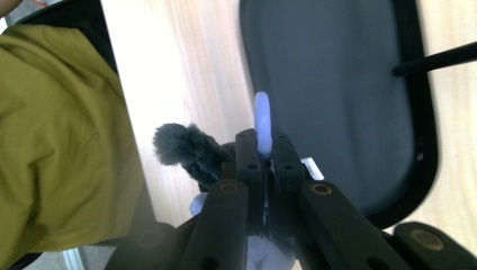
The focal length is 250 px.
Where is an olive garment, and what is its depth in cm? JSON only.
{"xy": [62, 140], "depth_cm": 32.0}
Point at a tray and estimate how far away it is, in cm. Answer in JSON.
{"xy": [336, 101], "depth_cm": 25.3}
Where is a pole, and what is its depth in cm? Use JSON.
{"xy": [435, 60], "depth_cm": 18.2}
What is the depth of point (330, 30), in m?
0.245
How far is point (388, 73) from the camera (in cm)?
24.2
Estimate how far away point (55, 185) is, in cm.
33.8
